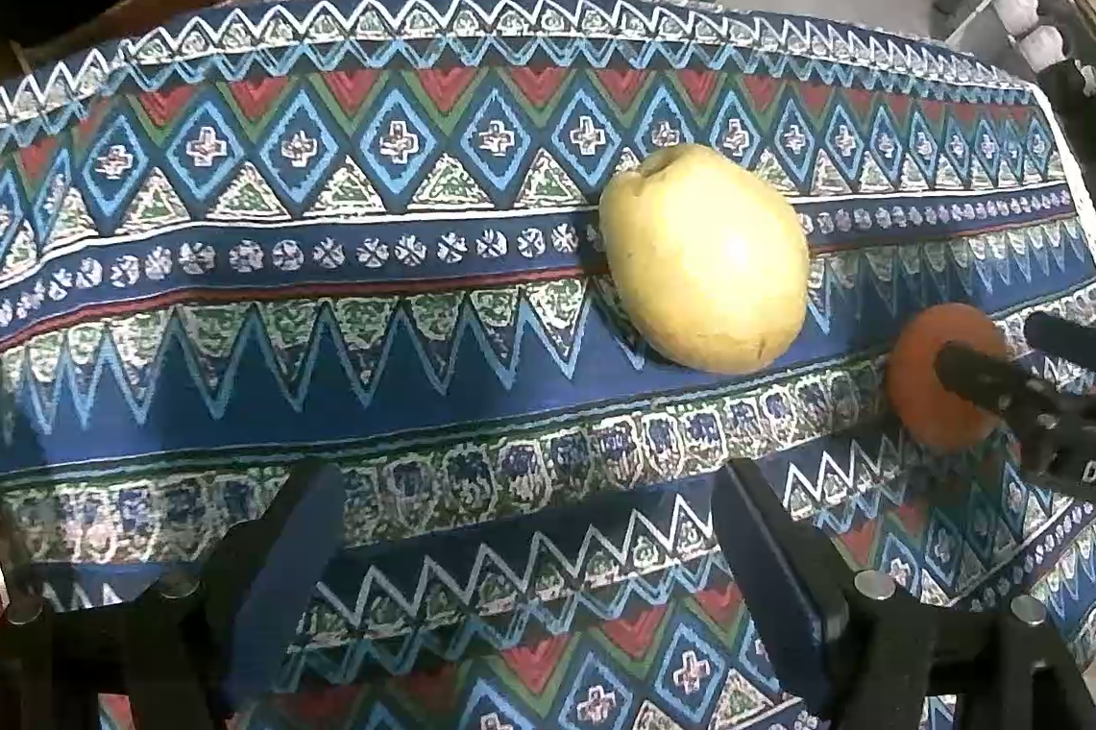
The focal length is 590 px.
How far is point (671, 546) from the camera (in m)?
0.189
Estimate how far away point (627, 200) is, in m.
0.178
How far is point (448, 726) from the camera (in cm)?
14.6
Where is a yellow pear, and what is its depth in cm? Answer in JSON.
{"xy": [707, 251], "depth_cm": 16.4}
